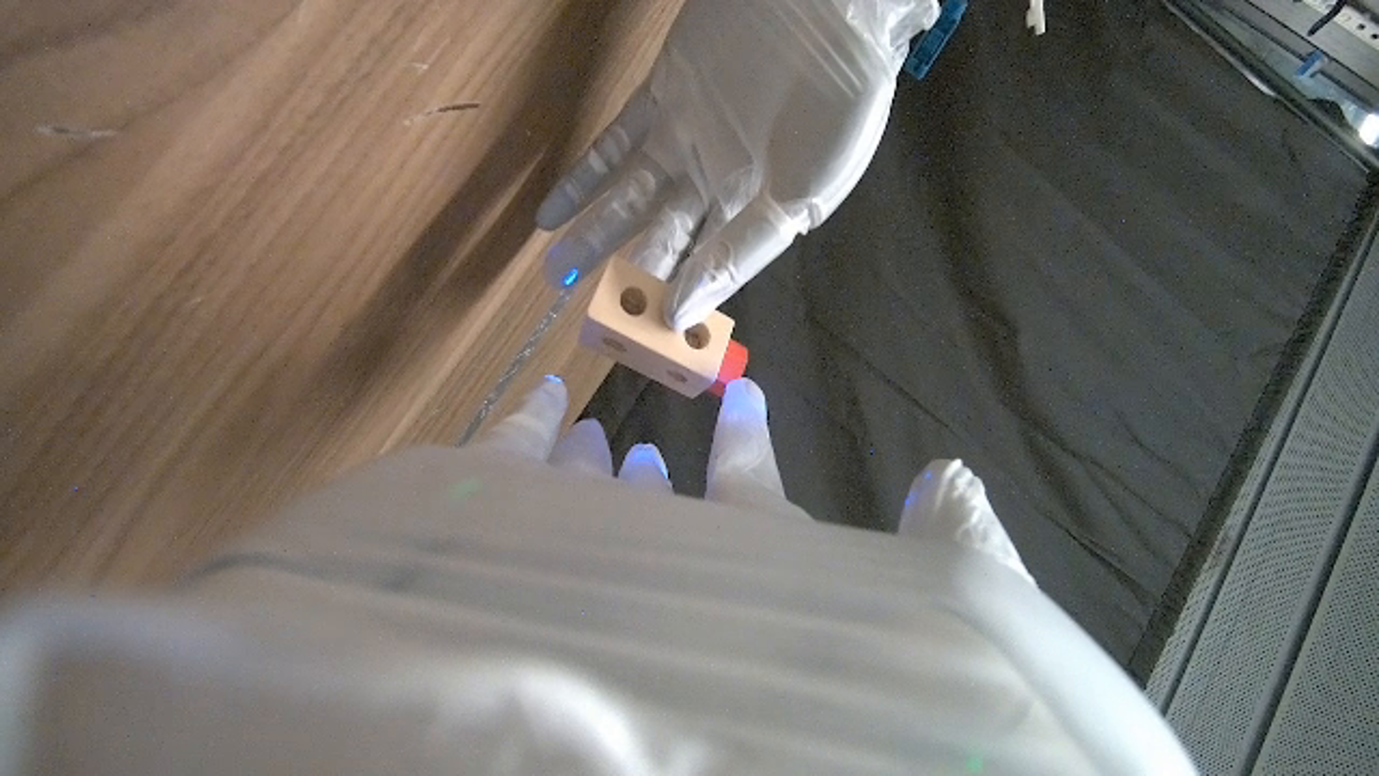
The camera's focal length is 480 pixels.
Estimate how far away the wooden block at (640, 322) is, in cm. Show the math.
Physical size ≈ 6.2 cm
Edges: (590, 297), (723, 364)
Apparent size = √((723 - 590)² + (364 - 297)²) = 149 px
Depth = focal length · physical size / apparent size = 480 · 6.2 / 149 = 20.0 cm
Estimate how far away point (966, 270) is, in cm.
70.7
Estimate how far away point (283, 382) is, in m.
0.201
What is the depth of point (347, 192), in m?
0.179
